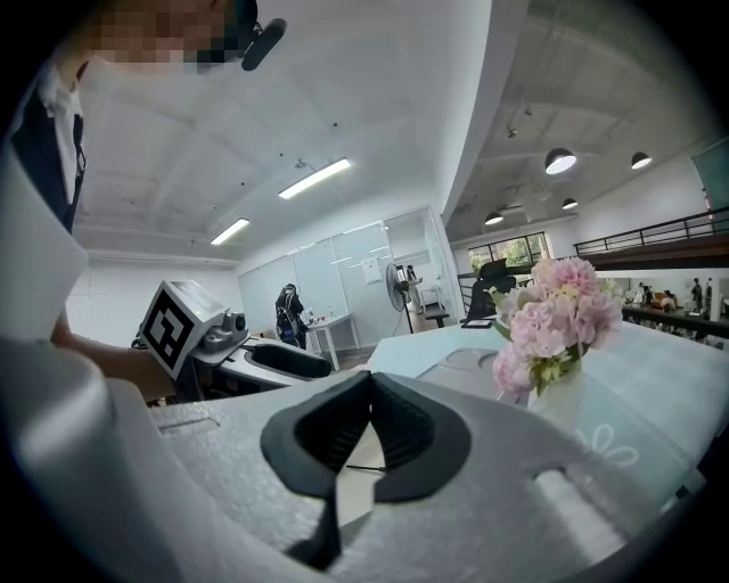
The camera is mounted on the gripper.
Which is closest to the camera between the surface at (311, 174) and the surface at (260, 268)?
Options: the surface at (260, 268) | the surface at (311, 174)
the surface at (311, 174)
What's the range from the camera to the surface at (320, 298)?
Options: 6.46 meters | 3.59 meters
3.59 meters
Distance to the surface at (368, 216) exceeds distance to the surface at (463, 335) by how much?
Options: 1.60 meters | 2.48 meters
2.48 meters
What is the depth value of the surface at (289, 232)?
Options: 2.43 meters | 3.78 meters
3.78 meters
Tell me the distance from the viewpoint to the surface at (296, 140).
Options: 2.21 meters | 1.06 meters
2.21 meters
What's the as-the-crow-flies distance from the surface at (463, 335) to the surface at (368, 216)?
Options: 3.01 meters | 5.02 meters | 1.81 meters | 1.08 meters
3.01 meters
